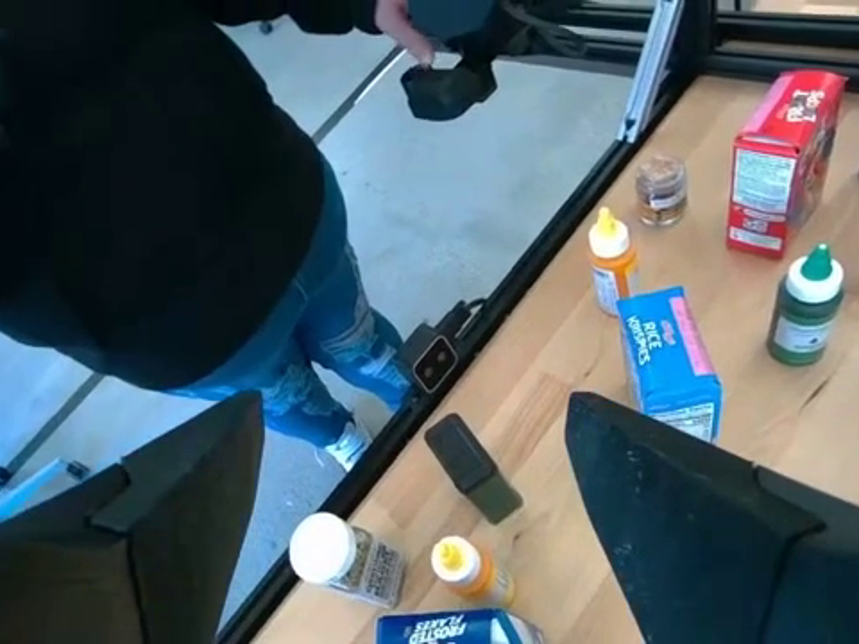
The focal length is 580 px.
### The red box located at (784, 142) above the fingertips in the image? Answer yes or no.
Yes

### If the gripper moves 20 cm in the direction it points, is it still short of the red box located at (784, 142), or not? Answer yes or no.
Yes

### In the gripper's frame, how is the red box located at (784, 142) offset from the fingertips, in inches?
Right by 10.5 in, up by 1.2 in and forward by 12.0 in

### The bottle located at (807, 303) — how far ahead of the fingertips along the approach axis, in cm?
24.8 cm

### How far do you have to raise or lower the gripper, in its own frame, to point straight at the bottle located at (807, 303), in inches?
Down by 2.5 in

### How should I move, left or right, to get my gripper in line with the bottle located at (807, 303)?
Right

